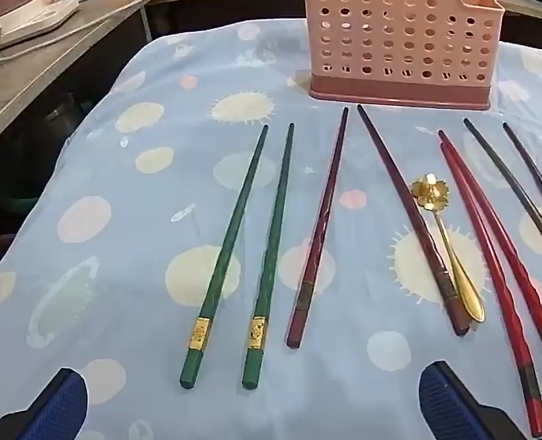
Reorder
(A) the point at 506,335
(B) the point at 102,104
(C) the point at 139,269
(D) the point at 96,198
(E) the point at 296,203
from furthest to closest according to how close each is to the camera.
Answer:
(B) the point at 102,104, (D) the point at 96,198, (E) the point at 296,203, (C) the point at 139,269, (A) the point at 506,335

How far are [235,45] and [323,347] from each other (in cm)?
40.7

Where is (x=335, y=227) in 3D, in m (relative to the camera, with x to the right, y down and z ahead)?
(0.043, 0.005, 0.266)

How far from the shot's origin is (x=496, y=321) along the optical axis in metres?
0.203

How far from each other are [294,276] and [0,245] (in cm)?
55.9

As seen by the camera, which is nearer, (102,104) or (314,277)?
(314,277)

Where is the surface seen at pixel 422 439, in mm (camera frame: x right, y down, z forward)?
(73, 102, 162)

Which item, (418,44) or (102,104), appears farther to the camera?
(102,104)

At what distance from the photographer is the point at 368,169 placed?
30.6cm

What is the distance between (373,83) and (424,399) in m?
0.322

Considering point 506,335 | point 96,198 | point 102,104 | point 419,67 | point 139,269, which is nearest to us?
point 506,335

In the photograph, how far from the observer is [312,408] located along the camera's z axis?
0.180 meters

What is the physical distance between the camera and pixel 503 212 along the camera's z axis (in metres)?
0.263

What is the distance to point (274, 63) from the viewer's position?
46.1cm

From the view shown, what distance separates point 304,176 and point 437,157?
113 millimetres

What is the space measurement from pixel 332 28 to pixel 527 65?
27.6 cm

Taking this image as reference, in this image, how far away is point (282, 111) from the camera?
0.376m

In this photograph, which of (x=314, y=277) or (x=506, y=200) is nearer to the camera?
(x=314, y=277)

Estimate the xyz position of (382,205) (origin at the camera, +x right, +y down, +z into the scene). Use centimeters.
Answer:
(7.8, -1.1, 27.7)

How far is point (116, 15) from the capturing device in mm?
521

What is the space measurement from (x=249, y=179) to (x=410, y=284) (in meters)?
0.144

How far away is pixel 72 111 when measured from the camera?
2.082 feet

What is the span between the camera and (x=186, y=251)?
0.261m
